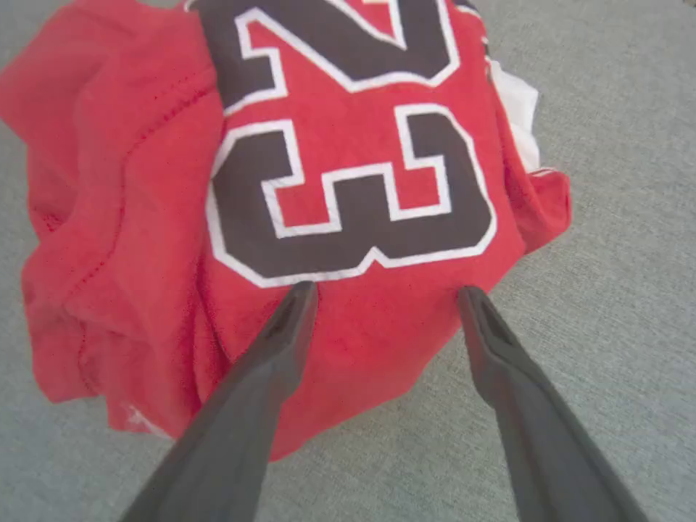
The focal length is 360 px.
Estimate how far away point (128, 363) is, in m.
0.108
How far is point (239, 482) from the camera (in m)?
0.061
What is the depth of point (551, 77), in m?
0.189
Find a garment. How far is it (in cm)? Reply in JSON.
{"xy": [258, 162], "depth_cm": 9.7}
